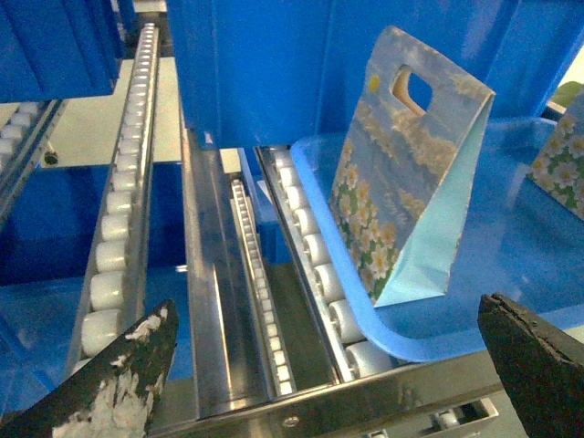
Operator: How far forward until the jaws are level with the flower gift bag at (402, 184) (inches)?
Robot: 5.1 inches.
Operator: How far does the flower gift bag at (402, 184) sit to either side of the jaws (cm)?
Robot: 5.4 centimetres right.
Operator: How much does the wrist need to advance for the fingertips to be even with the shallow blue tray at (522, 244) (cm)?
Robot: 20.1 centimetres.
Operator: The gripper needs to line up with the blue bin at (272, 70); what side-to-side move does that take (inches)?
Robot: 1.3 inches left.
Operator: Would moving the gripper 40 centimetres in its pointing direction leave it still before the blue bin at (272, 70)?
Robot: No.
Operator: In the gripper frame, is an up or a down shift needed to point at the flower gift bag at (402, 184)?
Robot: Down.
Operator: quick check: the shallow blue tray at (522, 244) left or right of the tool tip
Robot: Right.
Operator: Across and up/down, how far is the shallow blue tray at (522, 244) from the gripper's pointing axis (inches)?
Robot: 7.6 inches right / 4.5 inches down.
